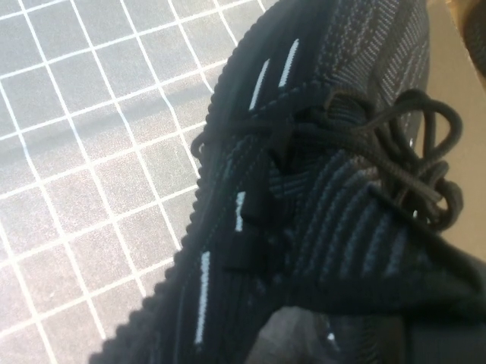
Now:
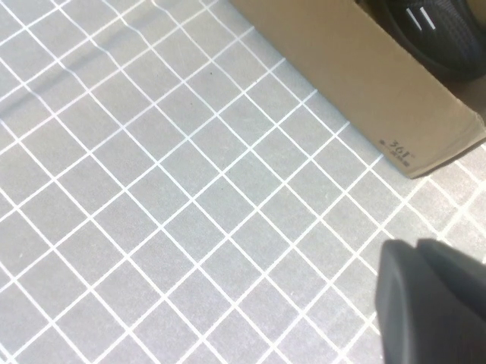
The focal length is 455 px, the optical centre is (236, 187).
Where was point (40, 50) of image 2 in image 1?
[145, 67]
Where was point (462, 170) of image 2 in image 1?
out of view
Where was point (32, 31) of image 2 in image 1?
[142, 41]
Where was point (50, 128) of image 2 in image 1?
[127, 160]
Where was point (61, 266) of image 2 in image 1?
[89, 320]
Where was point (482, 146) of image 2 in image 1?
out of view
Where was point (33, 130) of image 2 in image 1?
[108, 157]
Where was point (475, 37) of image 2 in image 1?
out of view
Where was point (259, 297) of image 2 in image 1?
out of view
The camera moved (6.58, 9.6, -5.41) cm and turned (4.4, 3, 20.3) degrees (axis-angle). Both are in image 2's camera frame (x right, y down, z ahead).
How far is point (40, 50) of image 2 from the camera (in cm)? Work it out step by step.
Same point in image 1: (145, 67)
Lens distortion: small
Without the rotation = (145, 67) rotated by (-4.4, -3, -20.3) degrees = (92, 144)
Parallax in y = 144 − 50 = 94 px
Pixels from centre = 144 − 187 = -43 px
Depth = (focal length × move down − pixels from centre × move ahead) ÷ parallax = (455 × 9.6 − (-43) × (-5.41)) ÷ 94 = (4368 − 232.63) ÷ 94 = 4135.37 ÷ 94 = 44.0 cm
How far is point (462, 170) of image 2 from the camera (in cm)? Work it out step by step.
Same point in image 1: out of view, so can't triangulate
Estimated depth ≈ 48.4 cm
